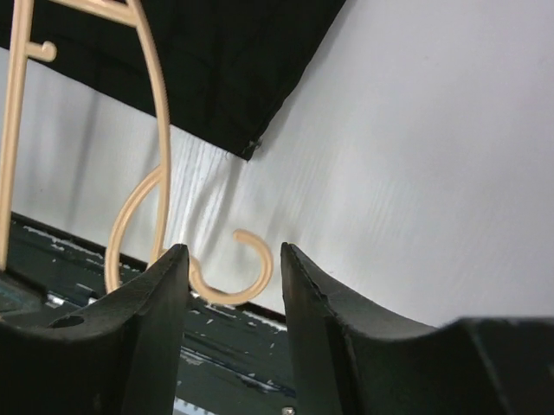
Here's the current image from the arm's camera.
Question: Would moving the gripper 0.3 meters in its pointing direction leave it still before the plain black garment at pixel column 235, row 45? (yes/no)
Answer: No.

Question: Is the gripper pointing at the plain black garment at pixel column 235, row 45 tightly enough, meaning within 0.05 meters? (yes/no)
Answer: Yes.

